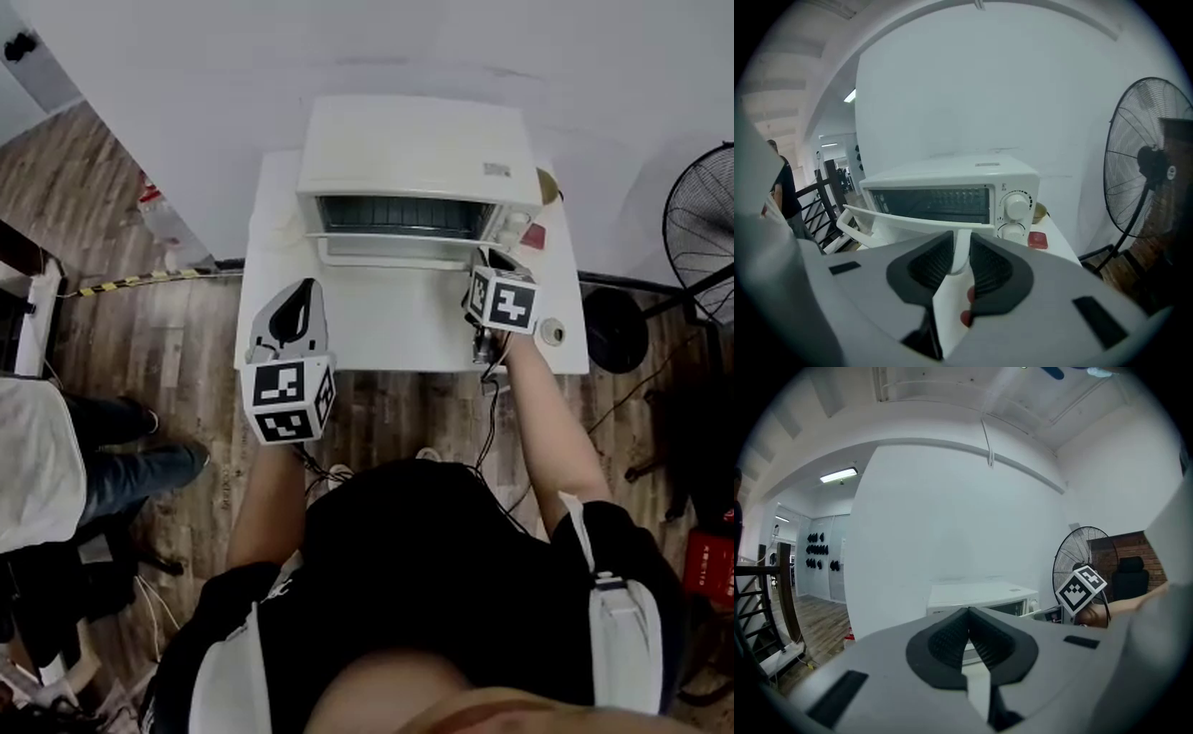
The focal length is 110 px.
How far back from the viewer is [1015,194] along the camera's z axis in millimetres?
159

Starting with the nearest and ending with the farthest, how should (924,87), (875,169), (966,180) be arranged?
(966,180)
(924,87)
(875,169)

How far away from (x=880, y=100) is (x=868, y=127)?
208 mm

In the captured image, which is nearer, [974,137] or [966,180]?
[966,180]

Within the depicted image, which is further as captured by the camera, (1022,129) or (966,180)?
(1022,129)

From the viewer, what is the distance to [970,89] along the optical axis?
40.7 cm

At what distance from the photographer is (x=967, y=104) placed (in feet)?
1.42

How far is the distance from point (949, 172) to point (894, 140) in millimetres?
584

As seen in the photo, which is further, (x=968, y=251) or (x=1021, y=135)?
(x=1021, y=135)

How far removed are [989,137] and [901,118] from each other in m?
0.49

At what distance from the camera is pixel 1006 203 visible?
0.537ft

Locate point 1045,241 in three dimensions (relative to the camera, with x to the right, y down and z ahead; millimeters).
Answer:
(265, 193, 276)

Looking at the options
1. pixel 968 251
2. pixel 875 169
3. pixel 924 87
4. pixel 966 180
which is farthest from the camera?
pixel 875 169

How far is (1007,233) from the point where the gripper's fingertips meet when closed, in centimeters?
12.0

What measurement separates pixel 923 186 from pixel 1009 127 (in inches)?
17.81

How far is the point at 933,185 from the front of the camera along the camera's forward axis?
18.4cm

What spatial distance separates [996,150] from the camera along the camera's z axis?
48.5 centimetres

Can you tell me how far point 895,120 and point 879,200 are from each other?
1.623 ft

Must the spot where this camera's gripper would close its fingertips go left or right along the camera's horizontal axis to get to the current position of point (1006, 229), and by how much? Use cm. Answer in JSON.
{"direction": "right", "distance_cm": 8.4}

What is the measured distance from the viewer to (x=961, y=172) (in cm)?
18.1

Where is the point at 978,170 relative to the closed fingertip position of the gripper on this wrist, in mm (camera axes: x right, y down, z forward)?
(31, -73, 73)

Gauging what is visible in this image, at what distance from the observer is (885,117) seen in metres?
0.51

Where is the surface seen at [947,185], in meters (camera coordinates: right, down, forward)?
(-0.028, 0.006, 0.179)

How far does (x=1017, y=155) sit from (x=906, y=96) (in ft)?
2.15

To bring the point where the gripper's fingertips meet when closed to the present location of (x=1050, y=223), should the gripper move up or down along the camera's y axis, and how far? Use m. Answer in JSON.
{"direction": "down", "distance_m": 0.121}

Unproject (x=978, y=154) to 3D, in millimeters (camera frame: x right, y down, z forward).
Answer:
(68, -132, 509)

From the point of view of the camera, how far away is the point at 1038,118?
0.40m
